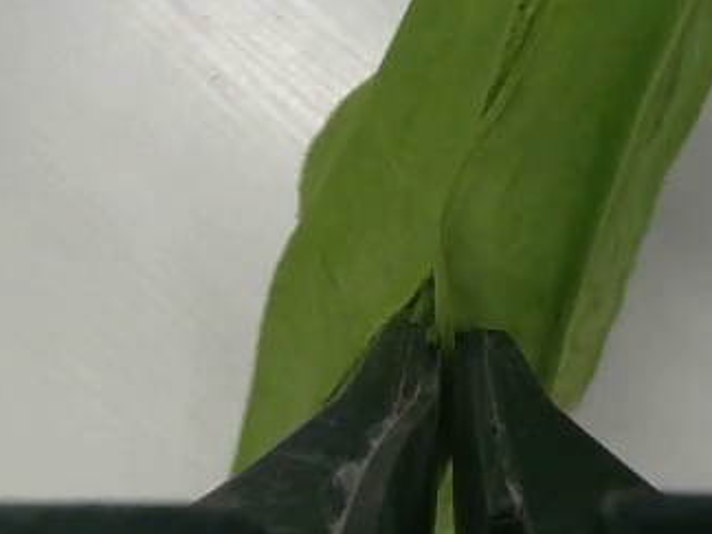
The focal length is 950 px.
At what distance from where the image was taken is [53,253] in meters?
0.29

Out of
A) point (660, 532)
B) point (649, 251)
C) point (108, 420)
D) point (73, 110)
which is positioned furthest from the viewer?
point (108, 420)

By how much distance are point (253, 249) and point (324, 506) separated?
20.4cm

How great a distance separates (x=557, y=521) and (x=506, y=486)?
1.0cm

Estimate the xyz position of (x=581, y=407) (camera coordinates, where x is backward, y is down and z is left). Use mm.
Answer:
(-270, 41, -65)

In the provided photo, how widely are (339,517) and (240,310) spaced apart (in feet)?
0.70

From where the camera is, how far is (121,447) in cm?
31.1

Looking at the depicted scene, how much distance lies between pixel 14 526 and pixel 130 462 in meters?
0.29

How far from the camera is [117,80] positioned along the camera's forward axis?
0.888 ft

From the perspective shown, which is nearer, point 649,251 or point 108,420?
point 649,251

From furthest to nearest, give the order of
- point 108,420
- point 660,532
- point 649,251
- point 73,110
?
point 108,420, point 73,110, point 649,251, point 660,532

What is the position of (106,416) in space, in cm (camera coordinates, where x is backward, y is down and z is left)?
(-30.8, 4.6, 7.7)

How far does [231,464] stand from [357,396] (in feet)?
0.67

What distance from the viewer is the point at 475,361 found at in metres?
0.12

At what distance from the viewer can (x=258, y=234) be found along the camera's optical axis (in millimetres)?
276

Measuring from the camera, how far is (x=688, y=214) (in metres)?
0.24

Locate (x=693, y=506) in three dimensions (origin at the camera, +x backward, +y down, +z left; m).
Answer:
(-0.033, 0.008, -0.012)

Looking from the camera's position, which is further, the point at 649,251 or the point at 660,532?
the point at 649,251

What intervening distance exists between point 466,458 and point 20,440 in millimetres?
250

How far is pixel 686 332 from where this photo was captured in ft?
0.84

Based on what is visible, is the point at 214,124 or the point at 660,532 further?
the point at 214,124

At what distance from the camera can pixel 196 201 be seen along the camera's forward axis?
0.28 m

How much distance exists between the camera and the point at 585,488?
8.1 centimetres
